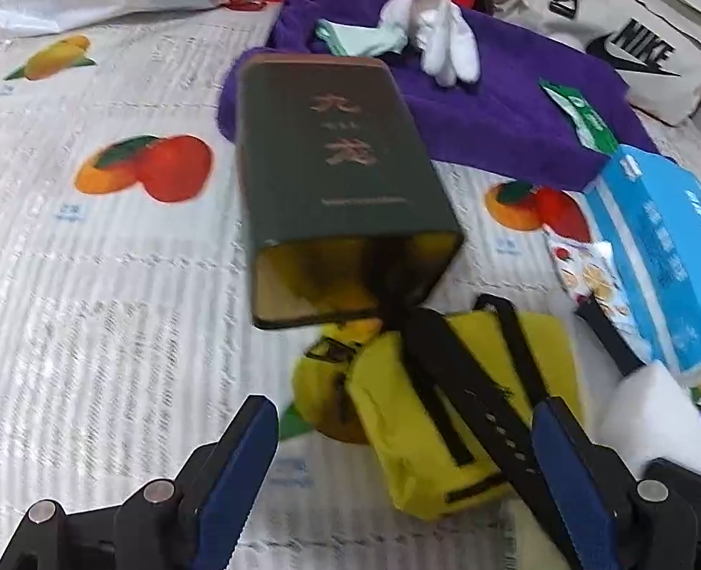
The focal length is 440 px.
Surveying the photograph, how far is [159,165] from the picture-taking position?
225mm

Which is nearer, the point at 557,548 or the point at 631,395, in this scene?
the point at 557,548

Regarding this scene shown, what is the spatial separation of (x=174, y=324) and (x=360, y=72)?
0.481 feet

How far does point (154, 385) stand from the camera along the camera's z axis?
0.536 ft

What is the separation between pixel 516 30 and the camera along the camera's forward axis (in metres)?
0.369

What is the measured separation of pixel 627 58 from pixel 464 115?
312mm

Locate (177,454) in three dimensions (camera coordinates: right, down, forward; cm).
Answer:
(-6.8, 6.3, 14.9)

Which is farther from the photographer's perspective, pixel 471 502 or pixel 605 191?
pixel 605 191

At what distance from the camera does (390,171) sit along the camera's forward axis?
163 mm

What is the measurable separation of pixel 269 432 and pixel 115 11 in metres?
0.372

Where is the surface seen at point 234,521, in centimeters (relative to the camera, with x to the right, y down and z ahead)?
(-2.6, 5.0, 8.2)

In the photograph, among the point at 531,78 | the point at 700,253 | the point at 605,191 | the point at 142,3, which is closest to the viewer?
the point at 700,253

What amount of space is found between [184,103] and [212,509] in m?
0.257

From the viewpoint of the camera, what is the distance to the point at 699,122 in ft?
1.881

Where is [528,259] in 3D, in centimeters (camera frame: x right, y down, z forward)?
(10.3, -1.5, 24.0)

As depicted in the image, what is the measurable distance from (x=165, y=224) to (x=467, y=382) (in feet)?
0.524

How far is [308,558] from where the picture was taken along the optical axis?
0.138 m

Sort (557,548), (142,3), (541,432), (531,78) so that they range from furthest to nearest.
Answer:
(531,78) > (142,3) > (557,548) > (541,432)

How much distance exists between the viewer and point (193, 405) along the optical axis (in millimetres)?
162

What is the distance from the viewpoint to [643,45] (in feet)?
1.178

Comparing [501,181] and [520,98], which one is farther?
[520,98]

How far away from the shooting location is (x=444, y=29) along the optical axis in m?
0.272
